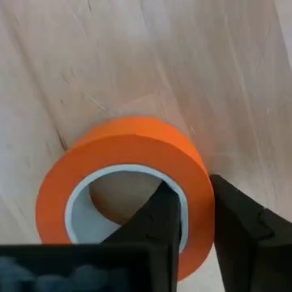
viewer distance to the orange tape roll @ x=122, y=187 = 11 cm
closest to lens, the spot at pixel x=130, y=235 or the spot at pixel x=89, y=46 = the spot at pixel x=130, y=235
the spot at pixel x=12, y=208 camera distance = 13 cm
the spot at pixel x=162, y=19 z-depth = 9 cm
